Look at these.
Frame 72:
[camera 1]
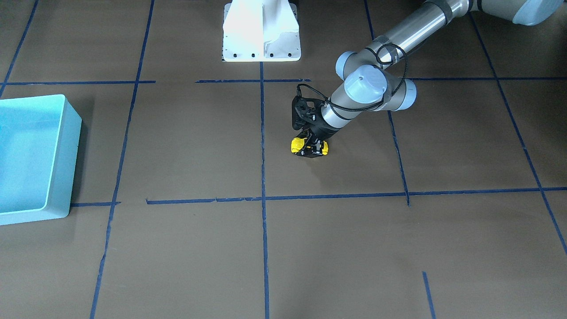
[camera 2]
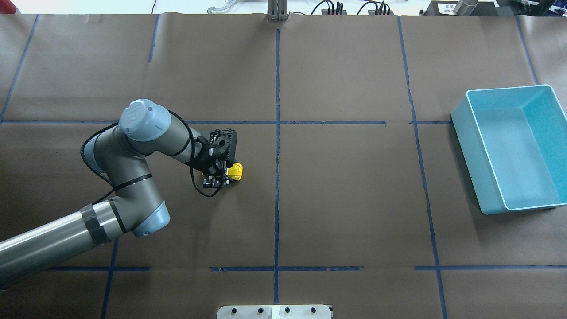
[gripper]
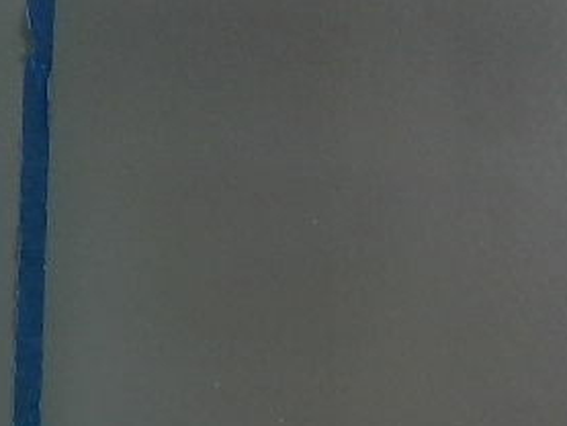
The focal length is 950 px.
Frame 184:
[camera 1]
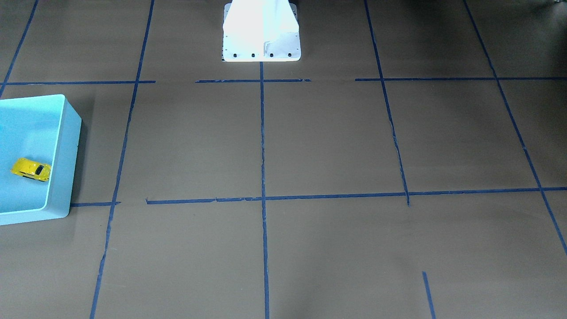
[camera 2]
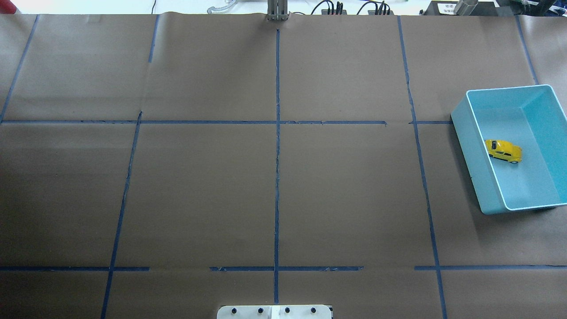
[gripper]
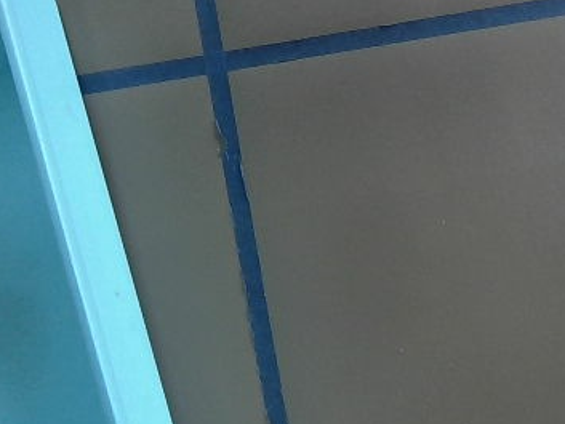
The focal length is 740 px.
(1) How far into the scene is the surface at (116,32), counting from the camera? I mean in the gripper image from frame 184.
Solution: 38.4 centimetres
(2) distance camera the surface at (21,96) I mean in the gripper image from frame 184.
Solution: 27.8 centimetres
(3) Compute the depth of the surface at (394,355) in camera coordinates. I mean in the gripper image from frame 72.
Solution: 34.8 centimetres
